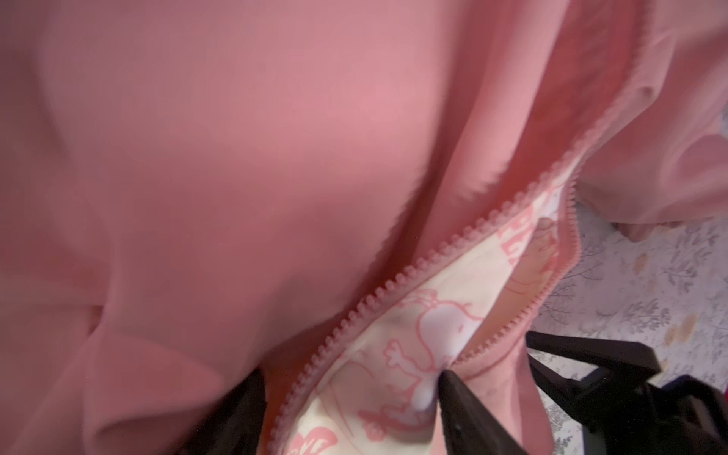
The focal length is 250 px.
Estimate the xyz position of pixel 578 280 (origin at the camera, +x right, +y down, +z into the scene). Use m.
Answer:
(0.189, 0.032, 0.214)

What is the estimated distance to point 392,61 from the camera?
0.060 meters

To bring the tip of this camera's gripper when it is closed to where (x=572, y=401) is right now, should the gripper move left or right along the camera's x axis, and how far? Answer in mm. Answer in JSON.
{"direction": "right", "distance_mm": 152}

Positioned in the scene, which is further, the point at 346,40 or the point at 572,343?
the point at 572,343

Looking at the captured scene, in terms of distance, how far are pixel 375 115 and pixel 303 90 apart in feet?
0.059

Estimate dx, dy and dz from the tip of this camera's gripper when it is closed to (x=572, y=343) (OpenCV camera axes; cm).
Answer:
(14.0, 1.1, 6.7)

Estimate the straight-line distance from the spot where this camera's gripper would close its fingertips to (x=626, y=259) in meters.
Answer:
0.291

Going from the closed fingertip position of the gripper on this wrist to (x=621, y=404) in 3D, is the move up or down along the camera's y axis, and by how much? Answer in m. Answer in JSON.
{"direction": "down", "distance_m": 0.046}

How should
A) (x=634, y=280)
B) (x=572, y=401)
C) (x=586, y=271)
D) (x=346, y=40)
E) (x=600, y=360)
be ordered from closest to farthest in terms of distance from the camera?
1. (x=346, y=40)
2. (x=600, y=360)
3. (x=572, y=401)
4. (x=586, y=271)
5. (x=634, y=280)

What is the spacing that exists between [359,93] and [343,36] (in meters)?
0.012

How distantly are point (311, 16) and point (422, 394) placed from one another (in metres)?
0.099

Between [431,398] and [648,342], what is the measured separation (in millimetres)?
369

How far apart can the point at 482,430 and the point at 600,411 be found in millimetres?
175

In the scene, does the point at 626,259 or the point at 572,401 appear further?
the point at 626,259

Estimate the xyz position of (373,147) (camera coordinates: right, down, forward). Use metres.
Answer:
(0.005, -0.021, 0.064)

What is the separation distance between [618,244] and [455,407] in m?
0.253

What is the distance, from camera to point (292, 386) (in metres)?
0.074

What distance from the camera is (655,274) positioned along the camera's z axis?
0.259 m

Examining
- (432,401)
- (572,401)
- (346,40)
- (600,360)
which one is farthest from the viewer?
(572,401)

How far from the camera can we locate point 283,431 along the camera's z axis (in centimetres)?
7.5

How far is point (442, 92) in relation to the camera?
2.53 inches

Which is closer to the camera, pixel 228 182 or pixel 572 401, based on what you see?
pixel 228 182

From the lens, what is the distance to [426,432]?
0.086m

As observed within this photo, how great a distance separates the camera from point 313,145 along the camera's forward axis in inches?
2.46

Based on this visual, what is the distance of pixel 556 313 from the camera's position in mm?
213

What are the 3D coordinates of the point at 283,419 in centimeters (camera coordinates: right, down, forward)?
(-2.1, 5.0, 7.6)

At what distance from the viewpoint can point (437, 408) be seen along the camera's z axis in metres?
0.091
